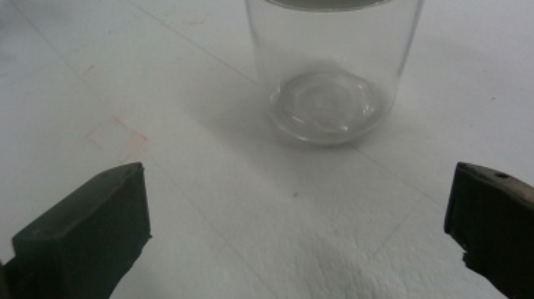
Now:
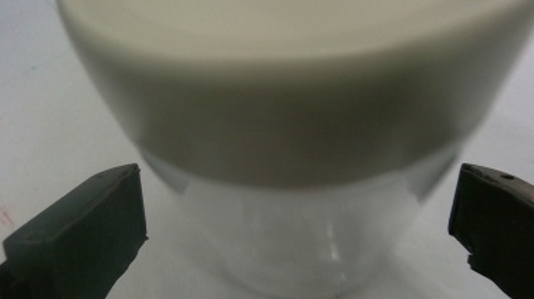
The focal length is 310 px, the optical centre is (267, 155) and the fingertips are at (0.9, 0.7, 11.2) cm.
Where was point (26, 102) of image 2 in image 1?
[110, 54]
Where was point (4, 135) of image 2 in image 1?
[100, 75]
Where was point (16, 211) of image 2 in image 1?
[124, 118]
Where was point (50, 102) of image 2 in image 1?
[129, 53]
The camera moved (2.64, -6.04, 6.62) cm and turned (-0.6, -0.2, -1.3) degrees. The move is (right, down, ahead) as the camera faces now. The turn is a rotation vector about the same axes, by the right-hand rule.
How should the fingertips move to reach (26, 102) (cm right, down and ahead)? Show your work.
In image 1: (110, 54)
Lens distortion: small
With the camera's turn undone = (110, 54) rotated by (0.6, 0.2, 1.3) degrees = (113, 47)
Parallax in x = 113 − 26 = 87 px
Pixels from centre = 113 − 267 = -154 px
Depth = (focal length × move right − pixels from centre × move ahead) ÷ parallax = (310 × 2.64 − (-154) × 6.62) ÷ 87 = (818.4 − (-1019.48)) ÷ 87 = 1837.88 ÷ 87 = 21.1 cm
Right of the camera ≈ -16.6 cm
Down from the camera ≈ -3.6 cm
Offset = (right, down, depth) − fingertips = (-16.6, -3.6, 21.1) − (0.9, 0.7, 11.2) = (-17.5, -4.3, 9.9) cm
Between the fingers? no
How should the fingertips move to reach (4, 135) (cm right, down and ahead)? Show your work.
In image 1: (100, 75)
Lens distortion: small
With the camera's turn undone = (100, 75) rotated by (0.6, 0.2, 1.3) degrees = (103, 68)
Parallax in x = 103 − 4 = 99 px
Pixels from centre = 103 − 267 = -164 px
Depth = (focal length × move right − pixels from centre × move ahead) ÷ parallax = (310 × 2.64 − (-164) × 6.62) ÷ 99 = (818.4 − (-1085.68)) ÷ 99 = 1904.08 ÷ 99 = 19.2 cm
Right of the camera ≈ -16.5 cm
Down from the camera ≈ -1.3 cm
Offset = (right, down, depth) − fingertips = (-16.5, -1.3, 19.2) − (0.9, 0.7, 11.2) = (-17.4, -2.0, 8.0) cm
Between the fingers? no
